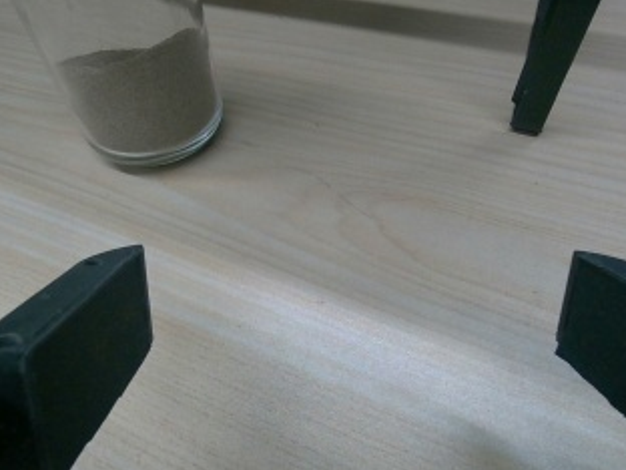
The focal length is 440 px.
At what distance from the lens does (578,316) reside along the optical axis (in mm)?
89

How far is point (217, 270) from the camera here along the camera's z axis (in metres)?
0.211

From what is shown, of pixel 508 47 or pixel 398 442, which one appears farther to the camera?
pixel 508 47

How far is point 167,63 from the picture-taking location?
0.221 m

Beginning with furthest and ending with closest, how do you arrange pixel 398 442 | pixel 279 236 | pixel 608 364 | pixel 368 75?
pixel 368 75, pixel 279 236, pixel 398 442, pixel 608 364

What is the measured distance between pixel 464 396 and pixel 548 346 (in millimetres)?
44

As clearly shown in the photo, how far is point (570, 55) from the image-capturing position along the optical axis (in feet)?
0.738

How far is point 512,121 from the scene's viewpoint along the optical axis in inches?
10.55

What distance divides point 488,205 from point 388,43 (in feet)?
0.618

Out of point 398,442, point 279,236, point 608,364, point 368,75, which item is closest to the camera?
point 608,364

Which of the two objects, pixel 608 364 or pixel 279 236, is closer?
pixel 608 364

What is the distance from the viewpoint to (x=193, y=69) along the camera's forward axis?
235 millimetres

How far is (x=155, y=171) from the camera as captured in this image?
0.848ft

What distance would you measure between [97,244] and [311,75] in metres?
0.194

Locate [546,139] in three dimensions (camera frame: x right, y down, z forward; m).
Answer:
(0.144, -0.059, 0.268)

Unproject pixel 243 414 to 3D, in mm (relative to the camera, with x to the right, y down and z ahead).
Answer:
(-26, 68, 166)

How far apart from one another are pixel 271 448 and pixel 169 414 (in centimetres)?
4.2

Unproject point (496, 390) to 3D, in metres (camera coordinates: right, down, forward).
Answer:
(0.071, 0.060, 0.169)

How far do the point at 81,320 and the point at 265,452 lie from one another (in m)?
0.111

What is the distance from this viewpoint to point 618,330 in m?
0.080

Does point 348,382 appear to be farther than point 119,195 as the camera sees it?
No

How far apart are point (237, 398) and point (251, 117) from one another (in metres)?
0.188

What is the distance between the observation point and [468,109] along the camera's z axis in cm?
29.0
